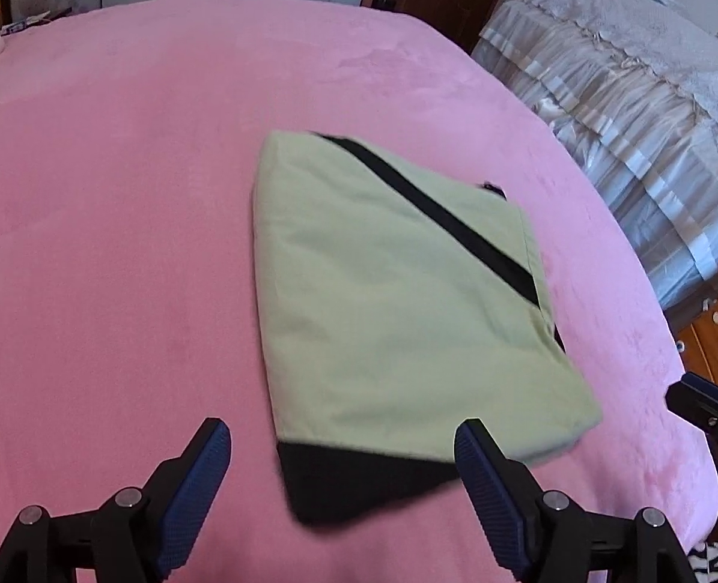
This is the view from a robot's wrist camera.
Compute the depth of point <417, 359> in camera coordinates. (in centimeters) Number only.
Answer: 29.5
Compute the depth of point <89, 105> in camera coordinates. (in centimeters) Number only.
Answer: 43.4
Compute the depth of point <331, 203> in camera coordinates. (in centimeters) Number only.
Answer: 35.8
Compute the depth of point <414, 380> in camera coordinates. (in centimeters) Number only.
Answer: 28.2
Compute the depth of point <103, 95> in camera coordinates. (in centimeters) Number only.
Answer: 45.5
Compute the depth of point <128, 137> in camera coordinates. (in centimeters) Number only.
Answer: 40.2
